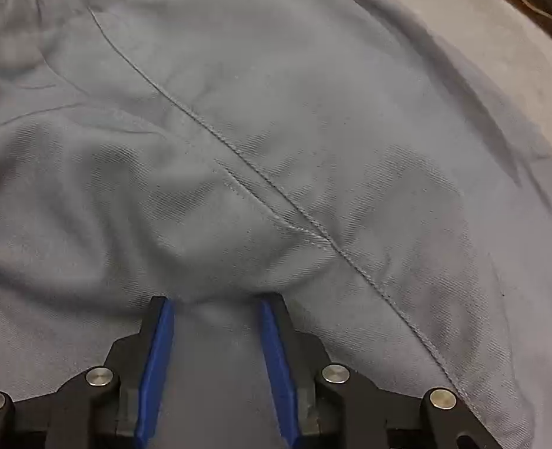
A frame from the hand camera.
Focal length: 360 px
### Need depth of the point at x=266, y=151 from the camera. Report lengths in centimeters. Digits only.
14.8

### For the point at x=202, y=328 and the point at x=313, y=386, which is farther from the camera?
point at x=202, y=328

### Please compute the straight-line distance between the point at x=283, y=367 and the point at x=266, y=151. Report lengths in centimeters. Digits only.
8.9

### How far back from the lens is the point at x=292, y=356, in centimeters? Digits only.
9.3

